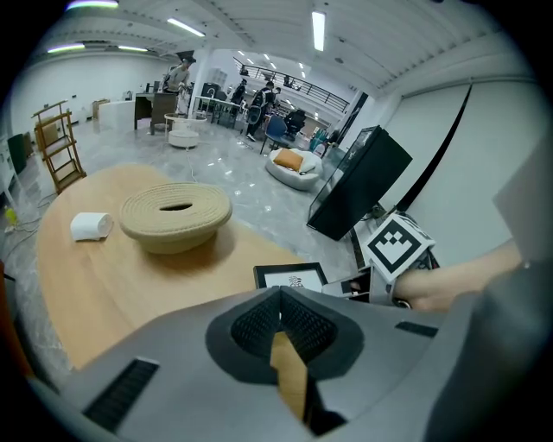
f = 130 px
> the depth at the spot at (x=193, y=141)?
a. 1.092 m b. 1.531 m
b
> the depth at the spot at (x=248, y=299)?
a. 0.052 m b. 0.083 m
b
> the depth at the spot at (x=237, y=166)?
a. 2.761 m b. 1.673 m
b
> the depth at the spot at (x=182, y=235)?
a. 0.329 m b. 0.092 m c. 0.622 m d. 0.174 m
d
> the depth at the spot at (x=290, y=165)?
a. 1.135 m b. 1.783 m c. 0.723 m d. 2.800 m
b
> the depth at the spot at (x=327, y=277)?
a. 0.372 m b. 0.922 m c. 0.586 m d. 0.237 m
b
